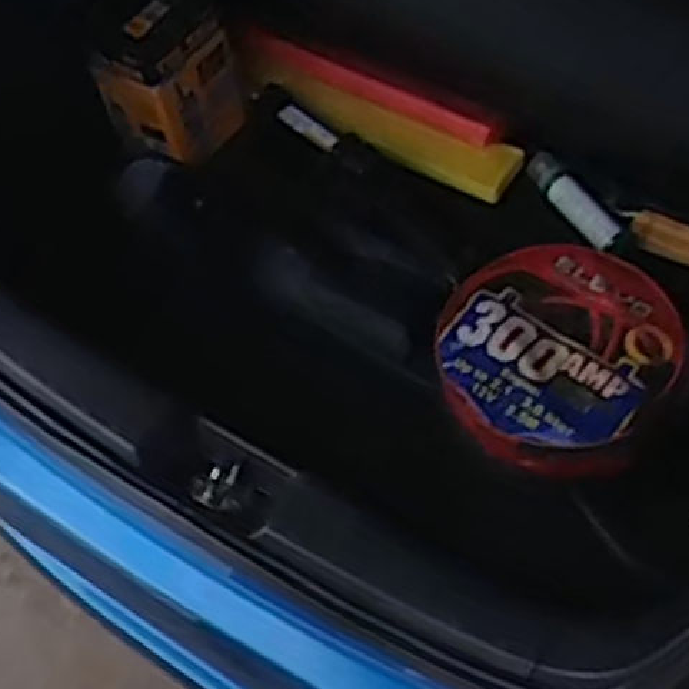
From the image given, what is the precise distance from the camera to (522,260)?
1.088 m

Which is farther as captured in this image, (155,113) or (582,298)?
(155,113)

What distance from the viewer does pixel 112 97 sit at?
4.111ft

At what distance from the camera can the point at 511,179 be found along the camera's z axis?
125.6cm

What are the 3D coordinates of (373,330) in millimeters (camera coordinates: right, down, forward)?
(32, -14, 1145)

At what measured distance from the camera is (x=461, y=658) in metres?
0.763

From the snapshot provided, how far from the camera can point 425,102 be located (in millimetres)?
1258

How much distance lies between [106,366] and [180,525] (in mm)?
157

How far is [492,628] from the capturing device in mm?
766

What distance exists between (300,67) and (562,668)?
2.668ft

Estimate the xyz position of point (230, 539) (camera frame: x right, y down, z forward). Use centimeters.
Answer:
(-8.8, 15.3, 83.9)

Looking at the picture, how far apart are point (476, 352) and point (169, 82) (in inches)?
18.65

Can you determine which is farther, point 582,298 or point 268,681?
point 582,298

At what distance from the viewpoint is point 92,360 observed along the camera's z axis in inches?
36.48

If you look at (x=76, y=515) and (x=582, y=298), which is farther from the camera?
(x=582, y=298)

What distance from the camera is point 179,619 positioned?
0.890 metres

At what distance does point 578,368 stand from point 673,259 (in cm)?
29.2

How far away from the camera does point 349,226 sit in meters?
1.209

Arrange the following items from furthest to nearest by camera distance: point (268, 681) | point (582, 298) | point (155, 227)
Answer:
point (155, 227)
point (582, 298)
point (268, 681)

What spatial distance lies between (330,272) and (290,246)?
0.174 feet

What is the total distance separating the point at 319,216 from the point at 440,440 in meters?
0.282

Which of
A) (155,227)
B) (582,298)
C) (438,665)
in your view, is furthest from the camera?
(155,227)

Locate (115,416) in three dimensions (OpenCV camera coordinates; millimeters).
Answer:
(-185, 60, 899)
